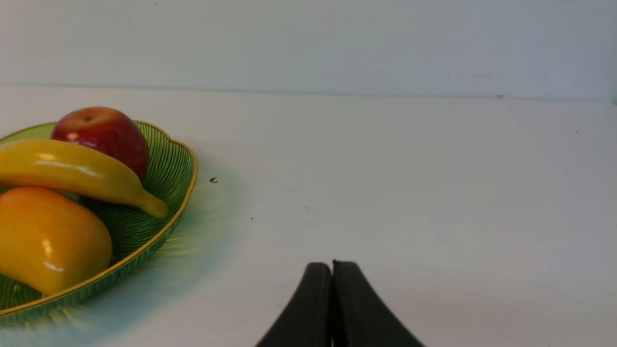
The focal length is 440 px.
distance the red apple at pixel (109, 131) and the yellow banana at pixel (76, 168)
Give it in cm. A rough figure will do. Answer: 5
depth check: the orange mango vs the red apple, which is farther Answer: red apple
